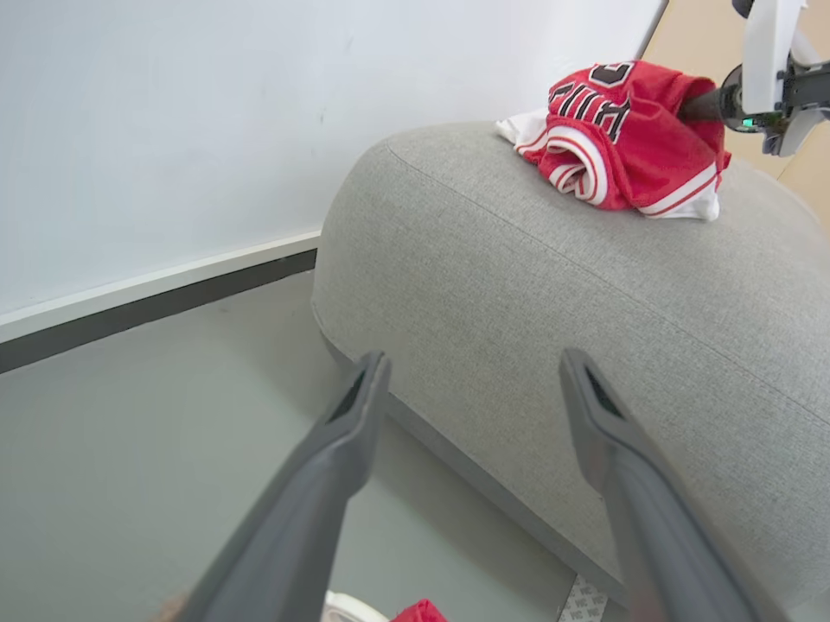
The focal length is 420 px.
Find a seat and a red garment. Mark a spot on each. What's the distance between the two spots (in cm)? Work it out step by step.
Seat: at (603, 301), depth ≈ 31.8 cm
Red garment: at (628, 130), depth ≈ 33.7 cm
Difference across the image ≈ 14.4 cm
Depth difference = 33.7 - 31.8 = 1.9 cm
Straight-line distance = sqrt(difference across the image^2 + depth difference^2) = sqrt(14.4^2 + 1.9^2) = 14.5 cm
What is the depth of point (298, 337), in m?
0.61
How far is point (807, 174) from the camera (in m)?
1.22
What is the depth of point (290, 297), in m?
0.68
